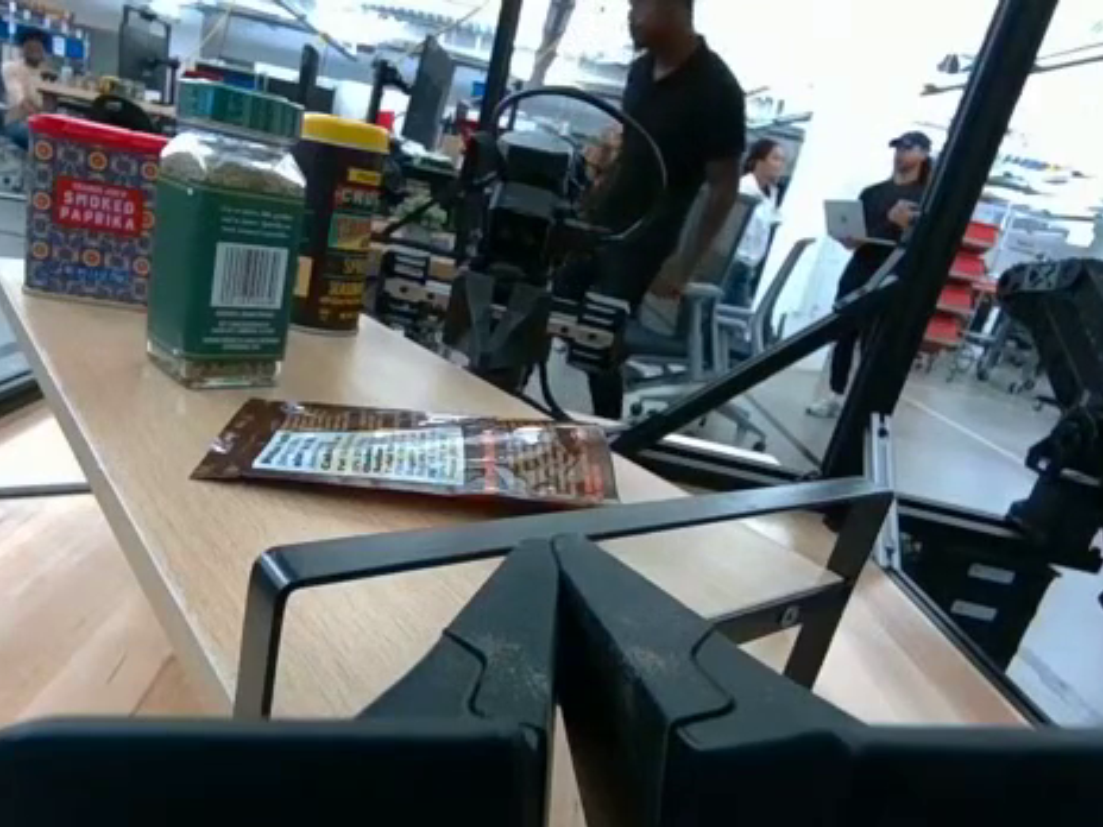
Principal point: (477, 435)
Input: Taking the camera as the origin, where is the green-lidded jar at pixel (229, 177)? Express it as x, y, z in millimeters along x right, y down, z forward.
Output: (-87, -91, 271)
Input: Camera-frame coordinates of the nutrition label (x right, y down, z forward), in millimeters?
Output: (-36, 6, 237)
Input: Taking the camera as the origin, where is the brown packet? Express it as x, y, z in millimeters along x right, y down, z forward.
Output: (-58, 2, 241)
